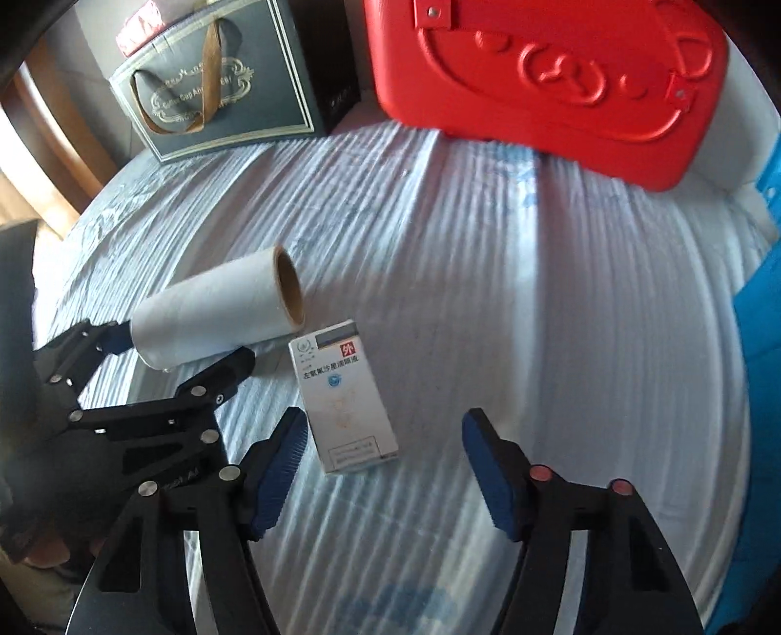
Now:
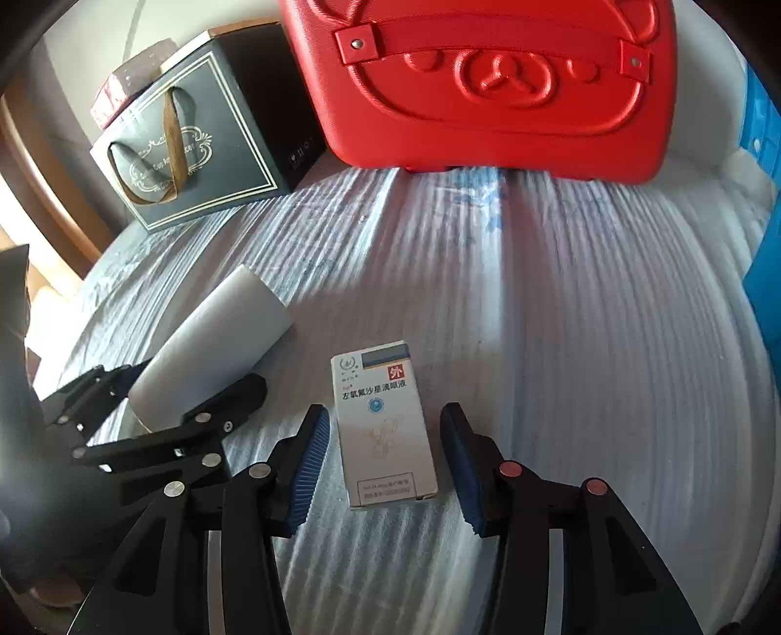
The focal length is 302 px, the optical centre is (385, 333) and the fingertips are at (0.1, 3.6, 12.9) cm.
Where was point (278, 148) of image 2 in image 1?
[321, 92]
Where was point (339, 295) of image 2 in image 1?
[383, 242]
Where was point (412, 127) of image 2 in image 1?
[466, 98]
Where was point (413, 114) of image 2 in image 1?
[470, 87]
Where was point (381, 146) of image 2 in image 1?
[431, 109]
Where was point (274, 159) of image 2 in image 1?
[316, 102]
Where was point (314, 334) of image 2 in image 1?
[359, 275]
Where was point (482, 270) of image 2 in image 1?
[518, 240]
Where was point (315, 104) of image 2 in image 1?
[373, 58]
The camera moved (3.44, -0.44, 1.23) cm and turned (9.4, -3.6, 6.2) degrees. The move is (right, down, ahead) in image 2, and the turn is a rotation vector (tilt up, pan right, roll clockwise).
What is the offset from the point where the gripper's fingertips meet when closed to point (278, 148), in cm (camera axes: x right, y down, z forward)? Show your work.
Match in image 1: (321, 92)
Lens distortion: significant, but it mostly cancels in the depth
Corrected for the turn = (321, 92) rotated by (-9.4, 3.6, -6.2) degrees = (326, 173)
Shift in x = 326 - 278 = 48 px
Pixels from centre = 326 - 385 = -59 px
Depth = (focal length * move right - pixels from centre * move ahead) / shift = (302 * 3.44 - (-59) * 1.23) / 48 = (1038.88 - (-72.57)) / 48 = 1111.45 / 48 = 23.2 cm
Right of the camera ~ -10.0 cm
Down from the camera ~ -17.4 cm
Offset = (right, down, depth) - fingertips = (-10.0, -17.4, 23.2) - (0.1, 3.6, 12.9) = (-10.1, -21.0, 10.3) cm
Between the fingers? no
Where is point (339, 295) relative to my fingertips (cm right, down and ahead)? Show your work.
Match in image 1: (383, 242)
Lens distortion: small
Corrected for the turn = (383, 242) rotated by (-9.4, 3.6, -6.2) degrees = (395, 294)
Shift in x = 395 - 339 = 56 px
Pixels from centre = 395 - 385 = 10 px
Depth = (focal length * move right - pixels from centre * move ahead) / shift = (302 * 3.44 - 10 * 1.23) / 56 = (1038.88 - 12.3) / 56 = 1026.58 / 56 = 18.3 cm
Right of the camera = (x - centre x) * depth / focal length = (339 - 385) * 18.3 / 302 = -2.8 cm
Down from the camera = (y - centre y) * depth / focal length = (295 - 333) * 18.3 / 302 = -2.3 cm
Offset = (right, down, depth) - fingertips = (-2.8, -2.3, 18.3) - (0.1, 3.6, 12.9) = (-2.9, -5.9, 5.4) cm
Between the fingers? no
